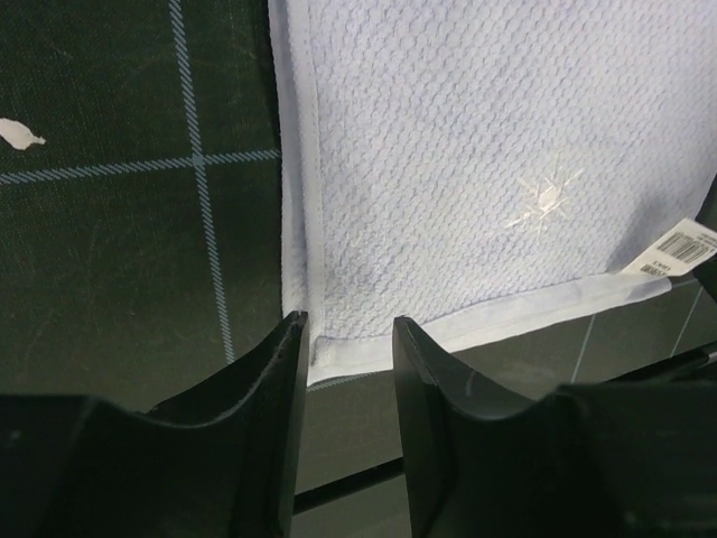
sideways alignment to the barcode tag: right by 16.8 centimetres
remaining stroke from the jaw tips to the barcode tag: 6.6 centimetres
